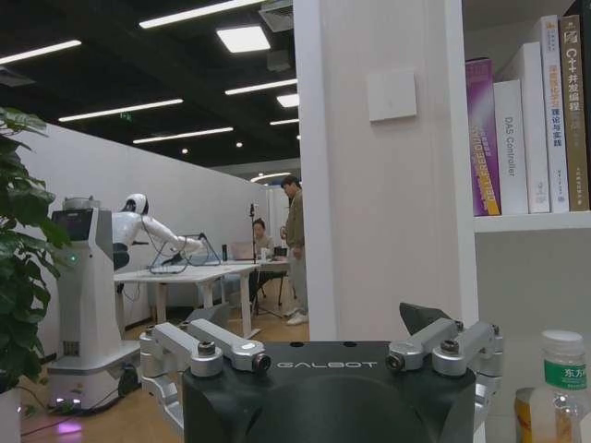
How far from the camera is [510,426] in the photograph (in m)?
0.60

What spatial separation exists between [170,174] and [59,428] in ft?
11.00

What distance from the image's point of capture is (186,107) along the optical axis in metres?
6.75

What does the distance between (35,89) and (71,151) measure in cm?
360.1

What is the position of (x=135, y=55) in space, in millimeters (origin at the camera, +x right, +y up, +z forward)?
(-2128, 2244, 4801)

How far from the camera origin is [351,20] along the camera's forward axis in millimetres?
704

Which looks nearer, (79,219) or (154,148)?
(79,219)

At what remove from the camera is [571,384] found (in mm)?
407

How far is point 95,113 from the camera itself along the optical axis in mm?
6546

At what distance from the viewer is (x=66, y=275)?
223.6 centimetres

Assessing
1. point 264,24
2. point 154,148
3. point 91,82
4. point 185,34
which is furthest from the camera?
point 154,148

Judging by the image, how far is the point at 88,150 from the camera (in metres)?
3.79

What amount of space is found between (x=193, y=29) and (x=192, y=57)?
616 mm

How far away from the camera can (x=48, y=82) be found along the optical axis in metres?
5.71

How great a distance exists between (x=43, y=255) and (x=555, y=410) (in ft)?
7.35

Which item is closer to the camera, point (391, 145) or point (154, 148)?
point (391, 145)

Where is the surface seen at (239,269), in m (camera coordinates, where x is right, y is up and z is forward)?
(-0.543, -0.423, 3.479)

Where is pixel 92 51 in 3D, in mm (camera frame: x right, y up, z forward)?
(-2957, 2534, 5284)

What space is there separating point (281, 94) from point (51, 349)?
521.5cm

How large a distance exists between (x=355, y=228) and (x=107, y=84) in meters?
7.05

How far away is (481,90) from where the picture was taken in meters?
0.47

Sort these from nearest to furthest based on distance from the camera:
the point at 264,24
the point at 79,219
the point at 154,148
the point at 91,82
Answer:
the point at 79,219 → the point at 264,24 → the point at 91,82 → the point at 154,148

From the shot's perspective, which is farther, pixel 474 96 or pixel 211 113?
pixel 211 113
